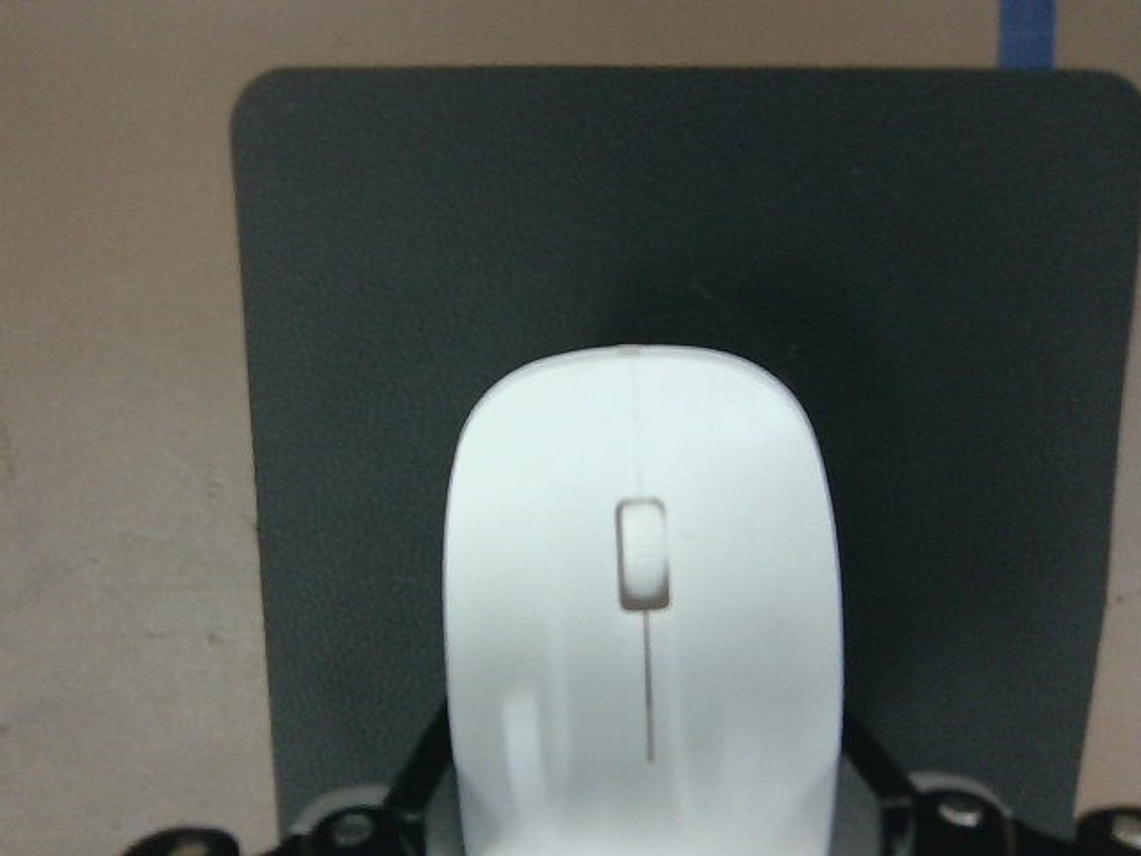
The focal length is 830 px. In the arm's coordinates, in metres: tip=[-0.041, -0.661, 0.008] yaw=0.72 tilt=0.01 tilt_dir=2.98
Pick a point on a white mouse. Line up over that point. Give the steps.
White mouse: pixel (642, 662)
Spot straight below the gripper: (635, 726)
Offset right in the image ≈ 0.000 m
Offset up in the image ≈ 0.025 m
Image right, in the arm's axes = (cos(yaw), sin(yaw)) = (cos(0.72), sin(0.72)) = (0.752, 0.659)
Image up, in the arm's axes = (-sin(yaw), cos(yaw)) = (-0.659, 0.752)
Move = offset right · image right + offset up · image up = 0.000 · (0.752, 0.659) + 0.025 · (-0.659, 0.752) = (-0.016, 0.019) m
Goal = tip + move = (-0.041, -0.661) + (-0.016, 0.019) = (-0.057, -0.642) m
Distance to move = √((-0.016)² + 0.019²) = 0.025 m
Lined up before the move (within 0.02 m)? 0.025 ≥ 0.02, so no
